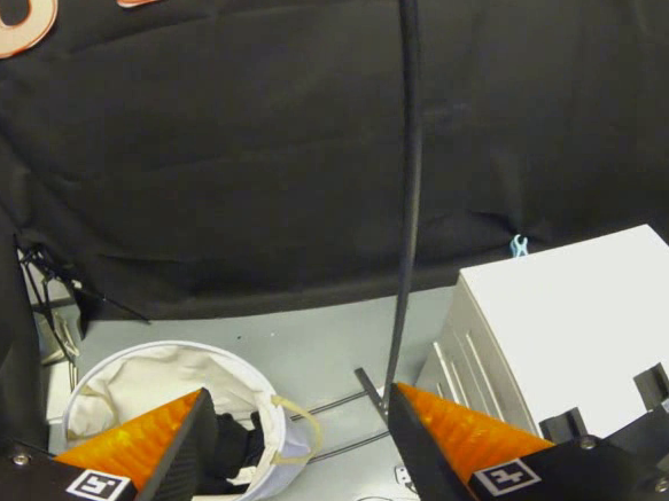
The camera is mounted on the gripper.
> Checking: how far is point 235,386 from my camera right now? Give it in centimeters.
About 74.3 centimeters.
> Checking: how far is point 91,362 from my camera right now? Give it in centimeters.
About 112.8 centimeters.
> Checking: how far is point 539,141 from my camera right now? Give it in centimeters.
About 98.0 centimeters.
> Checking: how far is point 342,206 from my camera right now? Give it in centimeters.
About 108.0 centimeters.
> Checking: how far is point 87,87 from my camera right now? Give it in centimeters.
About 63.2 centimeters.
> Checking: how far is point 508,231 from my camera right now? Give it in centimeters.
About 127.1 centimeters.
